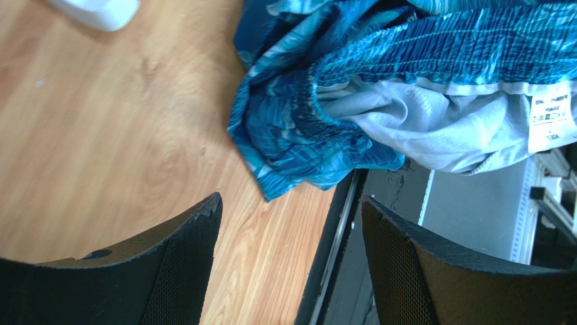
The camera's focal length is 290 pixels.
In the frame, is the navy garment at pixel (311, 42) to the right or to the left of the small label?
left
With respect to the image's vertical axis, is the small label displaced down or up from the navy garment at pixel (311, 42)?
down
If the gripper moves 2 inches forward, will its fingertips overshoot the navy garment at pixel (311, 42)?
nope
